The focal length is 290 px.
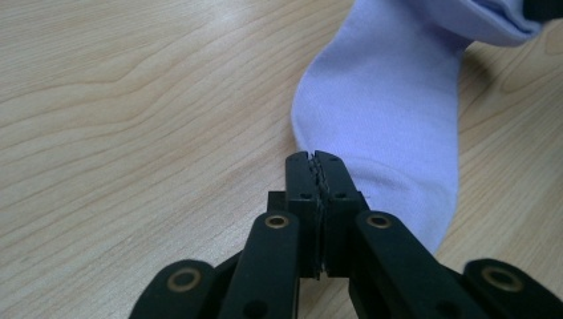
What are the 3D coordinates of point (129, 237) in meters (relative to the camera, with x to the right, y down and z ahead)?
(-0.055, 0.028, 0.103)

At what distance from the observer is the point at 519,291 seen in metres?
0.051

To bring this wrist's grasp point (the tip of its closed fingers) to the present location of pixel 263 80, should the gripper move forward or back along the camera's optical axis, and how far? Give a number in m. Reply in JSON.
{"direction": "forward", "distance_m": 0.032}

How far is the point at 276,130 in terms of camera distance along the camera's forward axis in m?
0.131

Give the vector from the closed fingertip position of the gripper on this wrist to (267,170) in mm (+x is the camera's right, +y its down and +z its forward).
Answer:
(-16, -3, 8)

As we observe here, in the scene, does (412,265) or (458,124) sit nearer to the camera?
(412,265)

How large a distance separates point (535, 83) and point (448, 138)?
0.292 feet

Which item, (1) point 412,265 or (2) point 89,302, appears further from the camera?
(2) point 89,302

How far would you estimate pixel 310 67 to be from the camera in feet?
0.456

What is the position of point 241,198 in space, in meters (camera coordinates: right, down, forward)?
(-0.016, 0.015, 0.114)

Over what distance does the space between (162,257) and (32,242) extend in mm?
45

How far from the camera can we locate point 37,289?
0.303ft

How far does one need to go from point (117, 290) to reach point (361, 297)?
0.079m

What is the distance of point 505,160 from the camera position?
0.137 m

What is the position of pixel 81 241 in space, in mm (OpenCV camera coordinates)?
(-70, 29, 101)

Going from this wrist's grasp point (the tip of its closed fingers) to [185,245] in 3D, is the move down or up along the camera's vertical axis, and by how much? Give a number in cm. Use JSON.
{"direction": "down", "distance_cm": 2.3}

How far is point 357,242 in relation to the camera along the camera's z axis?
6.8cm

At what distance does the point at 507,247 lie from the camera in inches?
4.56

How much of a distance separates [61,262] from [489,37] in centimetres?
19.3

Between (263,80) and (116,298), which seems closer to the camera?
(116,298)

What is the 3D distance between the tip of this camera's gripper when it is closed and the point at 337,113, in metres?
0.033

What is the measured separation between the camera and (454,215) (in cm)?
11.8

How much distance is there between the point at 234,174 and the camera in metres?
0.119

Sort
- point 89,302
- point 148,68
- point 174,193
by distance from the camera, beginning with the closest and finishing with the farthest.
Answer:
1. point 89,302
2. point 174,193
3. point 148,68

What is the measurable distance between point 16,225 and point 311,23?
0.168m

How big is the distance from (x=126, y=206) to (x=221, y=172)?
3.7 centimetres

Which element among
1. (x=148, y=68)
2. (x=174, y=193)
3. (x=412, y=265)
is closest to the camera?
(x=412, y=265)
